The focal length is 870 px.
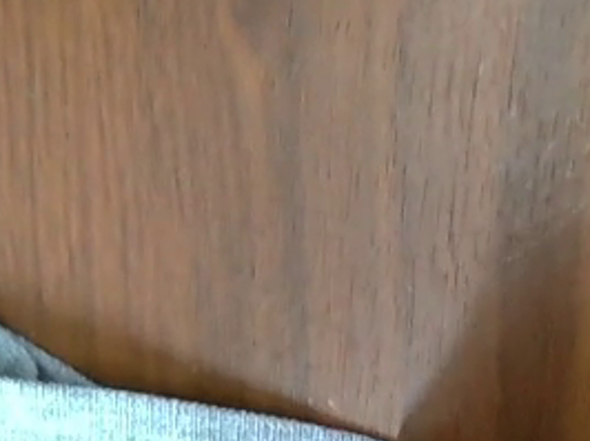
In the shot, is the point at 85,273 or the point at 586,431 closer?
the point at 586,431

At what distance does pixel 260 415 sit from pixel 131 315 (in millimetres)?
30

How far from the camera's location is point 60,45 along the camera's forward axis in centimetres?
16.4

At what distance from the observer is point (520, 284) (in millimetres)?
137

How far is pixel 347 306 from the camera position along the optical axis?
149mm

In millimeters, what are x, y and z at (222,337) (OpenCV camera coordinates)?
(-13, 21, 159)

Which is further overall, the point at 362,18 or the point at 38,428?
the point at 38,428

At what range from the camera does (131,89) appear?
0.525 feet

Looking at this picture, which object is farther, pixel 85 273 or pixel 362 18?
pixel 85 273

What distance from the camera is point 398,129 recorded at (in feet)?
0.466

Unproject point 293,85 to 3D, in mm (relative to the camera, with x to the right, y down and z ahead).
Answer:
(0, -22, 148)

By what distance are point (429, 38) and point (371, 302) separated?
4.4cm

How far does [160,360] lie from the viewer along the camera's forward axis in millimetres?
164

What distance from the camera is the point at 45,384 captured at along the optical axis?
0.168 meters

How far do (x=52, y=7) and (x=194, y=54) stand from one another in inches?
1.07

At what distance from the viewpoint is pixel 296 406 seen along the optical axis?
0.508 feet

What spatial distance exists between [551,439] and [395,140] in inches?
2.20

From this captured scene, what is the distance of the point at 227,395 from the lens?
0.525 ft

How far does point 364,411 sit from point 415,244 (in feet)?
0.102

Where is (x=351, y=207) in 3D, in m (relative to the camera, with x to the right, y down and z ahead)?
(0.010, -0.002, 0.147)

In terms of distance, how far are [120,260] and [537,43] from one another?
83 mm
